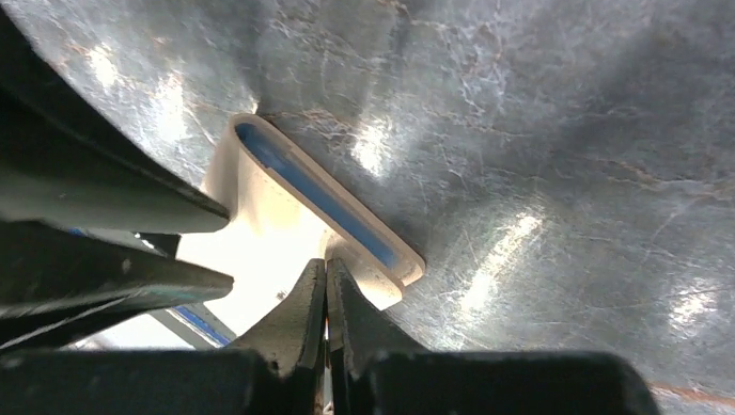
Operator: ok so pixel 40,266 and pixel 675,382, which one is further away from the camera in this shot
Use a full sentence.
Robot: For pixel 40,266 versus pixel 675,382, the deeper object is pixel 675,382.
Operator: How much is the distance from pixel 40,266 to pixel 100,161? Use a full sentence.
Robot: As the crow flies, pixel 40,266 to pixel 100,161 is 34 mm.
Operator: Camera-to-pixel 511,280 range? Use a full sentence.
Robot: Relative to the camera, pixel 511,280 sits at a depth of 134 mm.
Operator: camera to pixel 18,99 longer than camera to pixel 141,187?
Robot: No
